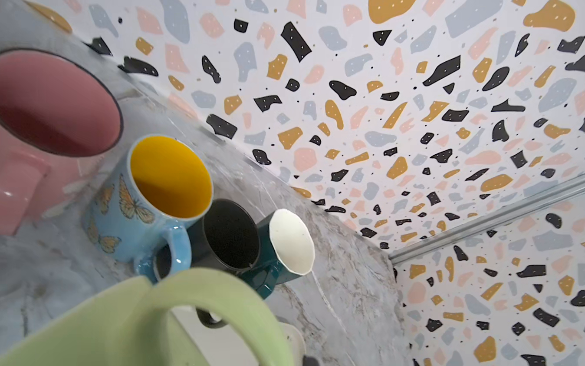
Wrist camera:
Input: How far is pixel <70, 139> from pixel <43, 257>? (Unit: cm)
Output: 10.5 centimeters
Input: How far is pixel <451, 174> from pixel <234, 78>? (Unit: cm)
Output: 51.1 centimeters
Input: How far is pixel <474, 297> from pixel <24, 59>? (Unit: cm)
Output: 92.4 centimeters
Input: Which one is less deep in the scene, pixel <234, 78> or pixel <451, 174>?
Output: pixel <234, 78>
Input: What distance separates pixel <70, 139> from the camera? (Unit: cm)
Output: 27.8 centimeters
Input: For this image, determine the depth of pixel <43, 257>. (Unit: cm)
Output: 26.8 centimeters
